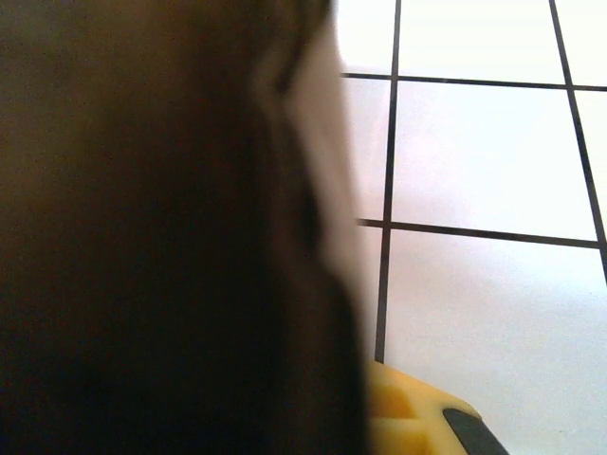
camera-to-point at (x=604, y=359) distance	15.2 centimeters
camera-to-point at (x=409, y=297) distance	16.9 centimeters
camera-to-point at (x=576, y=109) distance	20.7 centimeters
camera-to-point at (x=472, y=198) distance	18.8 centimeters
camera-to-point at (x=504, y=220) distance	18.2 centimeters
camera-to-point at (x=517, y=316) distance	16.2 centimeters
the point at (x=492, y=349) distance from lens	15.7 centimeters
